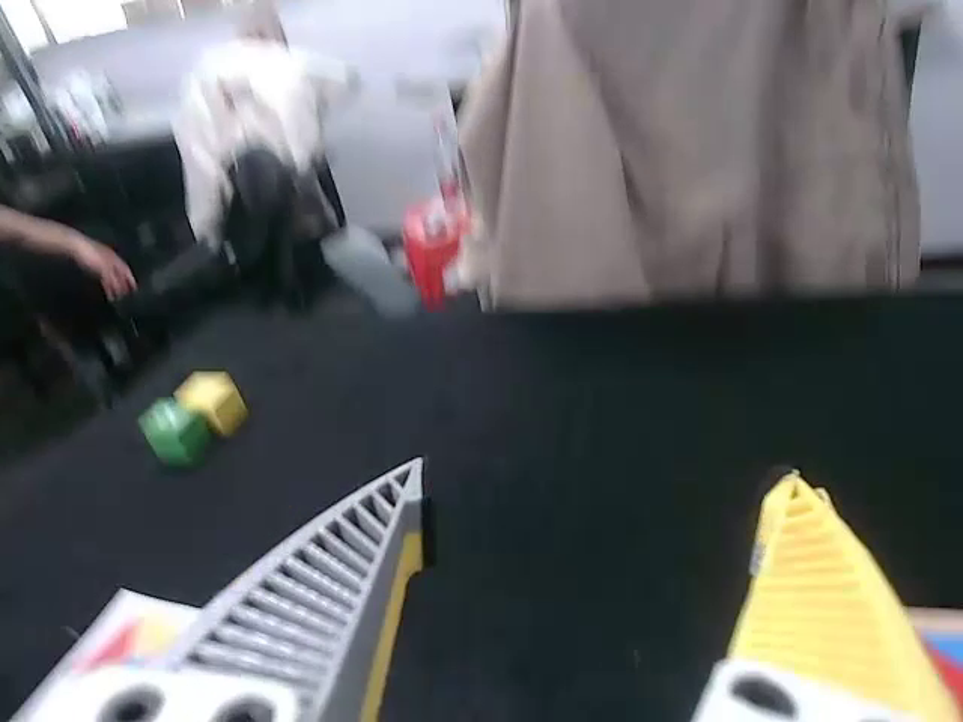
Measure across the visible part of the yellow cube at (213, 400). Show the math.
Physical size ≈ 4.2 cm
Edge pixels: (202, 414), (232, 378)
Apparent size = √((232 − 202)² + (414 − 378)²) = 47 px
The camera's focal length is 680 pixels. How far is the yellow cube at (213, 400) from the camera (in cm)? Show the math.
Distance from the camera = focal length × physical size ÷ apparent size = 680 × 4.2 ÷ 47 = 60.8 cm
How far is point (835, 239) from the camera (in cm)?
58.2
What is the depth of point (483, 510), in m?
0.410
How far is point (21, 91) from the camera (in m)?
1.829
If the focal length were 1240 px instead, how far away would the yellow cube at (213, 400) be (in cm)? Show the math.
Distance from the camera = focal length × physical size ÷ apparent size = 1240 × 4.2 ÷ 47 = 110.8 cm
